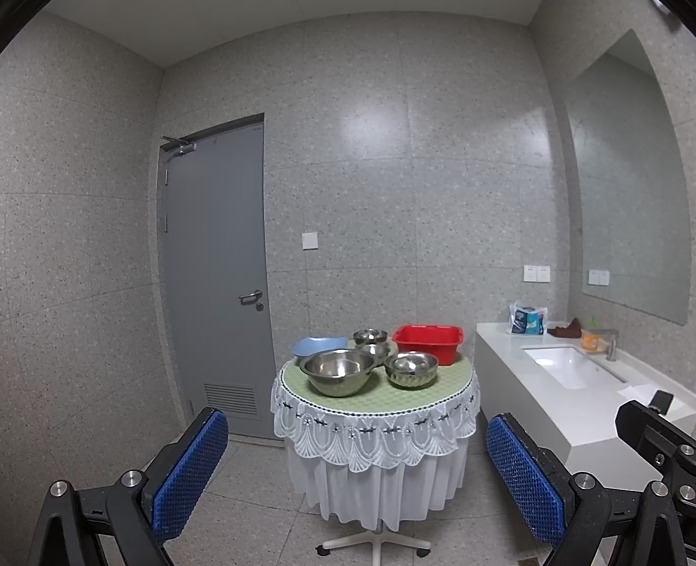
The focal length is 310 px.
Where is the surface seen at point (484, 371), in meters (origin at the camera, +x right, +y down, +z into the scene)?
(0.670, 0.418, 1.371)

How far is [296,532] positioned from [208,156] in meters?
2.269

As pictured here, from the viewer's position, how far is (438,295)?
5.258 feet

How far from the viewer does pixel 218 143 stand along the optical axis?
1.809 meters

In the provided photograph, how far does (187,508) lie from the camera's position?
0.211 feet

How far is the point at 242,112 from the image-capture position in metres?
1.704

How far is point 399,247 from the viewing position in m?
1.617

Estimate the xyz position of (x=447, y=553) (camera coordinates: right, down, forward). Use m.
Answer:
(0.432, 1.149, 0.899)

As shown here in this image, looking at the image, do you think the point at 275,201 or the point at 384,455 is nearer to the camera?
the point at 384,455

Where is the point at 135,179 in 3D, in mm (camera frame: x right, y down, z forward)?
(-1502, -786, 1740)

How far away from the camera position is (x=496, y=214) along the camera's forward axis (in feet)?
4.934

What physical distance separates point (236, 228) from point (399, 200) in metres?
0.987

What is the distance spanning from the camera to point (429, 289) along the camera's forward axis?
1610 mm

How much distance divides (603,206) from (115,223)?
276.2 centimetres

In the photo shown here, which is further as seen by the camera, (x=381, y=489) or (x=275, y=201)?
(x=275, y=201)

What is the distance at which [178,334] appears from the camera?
2011 mm

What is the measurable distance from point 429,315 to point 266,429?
1.361 m

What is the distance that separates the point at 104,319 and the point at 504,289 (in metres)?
2.354

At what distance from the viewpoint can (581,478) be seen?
0.182ft

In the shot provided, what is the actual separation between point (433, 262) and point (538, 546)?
1.535 m
